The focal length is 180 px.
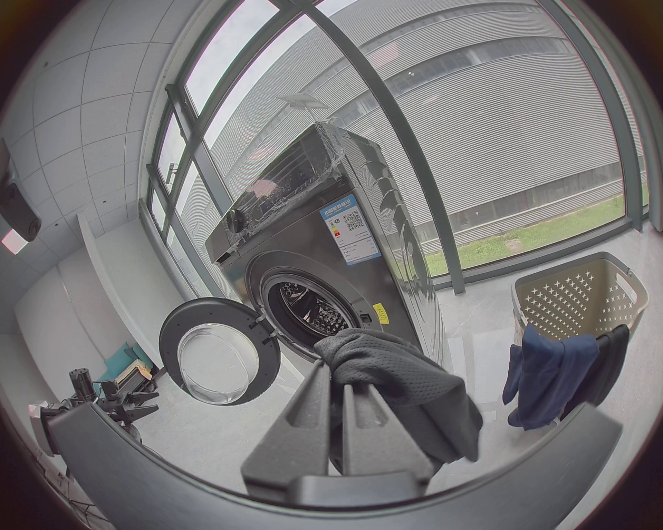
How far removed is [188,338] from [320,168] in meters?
0.668

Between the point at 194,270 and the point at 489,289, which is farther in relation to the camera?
the point at 194,270

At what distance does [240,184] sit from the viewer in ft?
4.603

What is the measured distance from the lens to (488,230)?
806mm

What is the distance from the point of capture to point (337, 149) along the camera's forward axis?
247 mm

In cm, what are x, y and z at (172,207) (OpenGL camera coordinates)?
(-246.6, 88.7, -212.7)

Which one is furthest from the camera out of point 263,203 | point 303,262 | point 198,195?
point 198,195

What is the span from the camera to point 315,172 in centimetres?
25.8

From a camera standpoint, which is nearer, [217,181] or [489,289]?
[489,289]

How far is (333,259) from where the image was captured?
34.1 cm

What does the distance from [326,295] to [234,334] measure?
1.280ft

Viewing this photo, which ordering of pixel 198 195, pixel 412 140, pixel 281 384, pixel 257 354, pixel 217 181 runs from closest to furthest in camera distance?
pixel 257 354 → pixel 412 140 → pixel 281 384 → pixel 217 181 → pixel 198 195

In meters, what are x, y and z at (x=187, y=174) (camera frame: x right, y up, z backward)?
(-1.738, 1.086, -1.640)

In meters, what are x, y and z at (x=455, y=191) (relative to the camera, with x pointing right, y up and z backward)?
(0.661, 0.389, -0.799)

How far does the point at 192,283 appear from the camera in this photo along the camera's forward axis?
3.027 meters

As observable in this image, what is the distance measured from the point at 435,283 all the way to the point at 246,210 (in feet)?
3.600

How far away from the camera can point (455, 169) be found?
746mm

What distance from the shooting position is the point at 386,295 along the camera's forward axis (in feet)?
1.069

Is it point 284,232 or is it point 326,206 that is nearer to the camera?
point 326,206

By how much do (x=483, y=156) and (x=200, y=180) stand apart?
7.863 ft

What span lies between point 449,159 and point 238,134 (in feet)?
5.065

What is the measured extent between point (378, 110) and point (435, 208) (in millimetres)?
590

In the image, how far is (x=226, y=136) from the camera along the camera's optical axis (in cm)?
122.7
